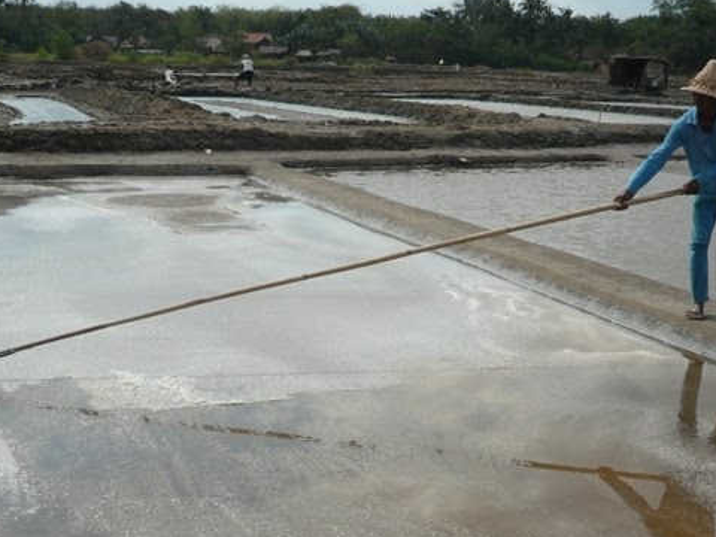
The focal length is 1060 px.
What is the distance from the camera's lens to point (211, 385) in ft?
14.3

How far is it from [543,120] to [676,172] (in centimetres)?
664

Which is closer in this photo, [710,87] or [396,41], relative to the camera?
[710,87]

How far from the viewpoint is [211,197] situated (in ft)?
32.0

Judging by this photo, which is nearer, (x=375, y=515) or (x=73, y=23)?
(x=375, y=515)

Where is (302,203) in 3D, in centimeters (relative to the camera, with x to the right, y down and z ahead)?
(-48, -56, 958)

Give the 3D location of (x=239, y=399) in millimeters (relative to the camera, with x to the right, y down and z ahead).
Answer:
(-463, 516, 4204)

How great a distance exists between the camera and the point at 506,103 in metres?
26.4

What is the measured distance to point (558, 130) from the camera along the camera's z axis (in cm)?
1573

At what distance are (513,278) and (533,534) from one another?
357cm

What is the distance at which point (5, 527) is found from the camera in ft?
10.2

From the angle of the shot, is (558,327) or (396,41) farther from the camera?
(396,41)

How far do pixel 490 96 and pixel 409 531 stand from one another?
25.7 meters

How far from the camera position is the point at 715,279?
6.74 m

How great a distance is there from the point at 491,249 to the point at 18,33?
52.5 m

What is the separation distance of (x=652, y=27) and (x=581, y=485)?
61.3 metres

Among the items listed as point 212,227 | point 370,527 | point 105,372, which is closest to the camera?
point 370,527

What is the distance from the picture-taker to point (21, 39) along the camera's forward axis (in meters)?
55.0

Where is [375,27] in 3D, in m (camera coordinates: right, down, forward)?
(1.12, -13.70, 63.01)

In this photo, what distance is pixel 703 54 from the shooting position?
170ft

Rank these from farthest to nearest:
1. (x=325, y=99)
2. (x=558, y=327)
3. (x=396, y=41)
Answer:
1. (x=396, y=41)
2. (x=325, y=99)
3. (x=558, y=327)

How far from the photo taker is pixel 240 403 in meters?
4.15

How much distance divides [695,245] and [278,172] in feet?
20.5
